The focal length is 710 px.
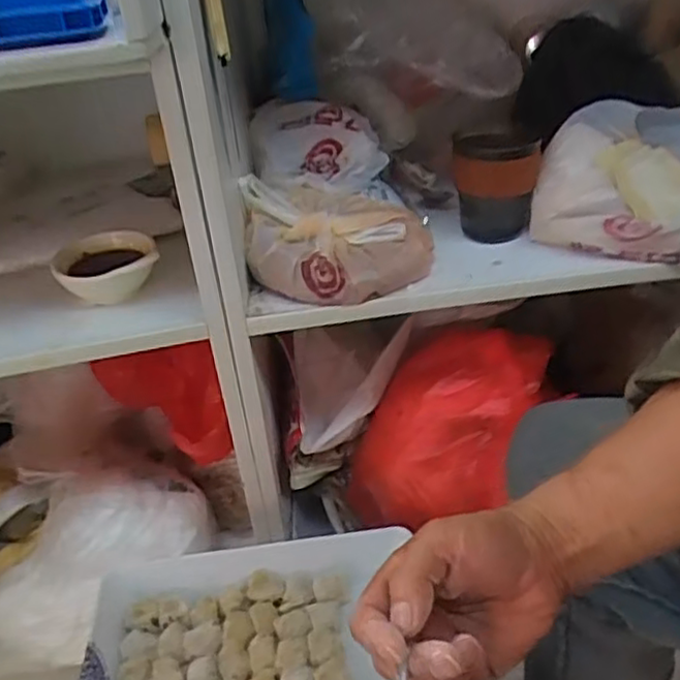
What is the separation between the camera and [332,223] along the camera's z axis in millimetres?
688

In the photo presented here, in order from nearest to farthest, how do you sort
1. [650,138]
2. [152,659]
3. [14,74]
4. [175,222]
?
[14,74], [152,659], [650,138], [175,222]

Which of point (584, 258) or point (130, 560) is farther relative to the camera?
point (130, 560)

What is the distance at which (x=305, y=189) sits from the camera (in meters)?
0.732

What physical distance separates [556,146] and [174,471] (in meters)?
0.626

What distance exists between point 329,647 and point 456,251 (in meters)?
0.400

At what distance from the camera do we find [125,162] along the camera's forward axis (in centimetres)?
97.5

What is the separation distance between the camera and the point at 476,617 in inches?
15.72

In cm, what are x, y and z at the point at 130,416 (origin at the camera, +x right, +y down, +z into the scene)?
(-30.7, 11.3, 104.6)

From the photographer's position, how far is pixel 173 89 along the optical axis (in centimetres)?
56.5

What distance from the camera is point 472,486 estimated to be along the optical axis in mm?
761

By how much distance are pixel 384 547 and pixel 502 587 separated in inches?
13.30

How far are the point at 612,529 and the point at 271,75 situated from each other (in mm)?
572

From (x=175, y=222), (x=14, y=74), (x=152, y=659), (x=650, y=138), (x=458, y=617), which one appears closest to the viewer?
(x=458, y=617)

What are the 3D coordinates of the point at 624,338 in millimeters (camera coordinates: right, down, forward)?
(369, -2, 923)

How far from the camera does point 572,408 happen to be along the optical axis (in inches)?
23.51

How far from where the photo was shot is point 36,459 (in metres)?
1.004

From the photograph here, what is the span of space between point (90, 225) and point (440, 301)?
38.5cm

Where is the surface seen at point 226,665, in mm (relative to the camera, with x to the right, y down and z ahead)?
(-102, 294, 645)

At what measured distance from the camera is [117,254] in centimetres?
74.7

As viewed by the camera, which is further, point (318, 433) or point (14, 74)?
point (318, 433)

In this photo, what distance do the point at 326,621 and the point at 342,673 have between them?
5.5 centimetres

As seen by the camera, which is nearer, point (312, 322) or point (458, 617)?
point (458, 617)
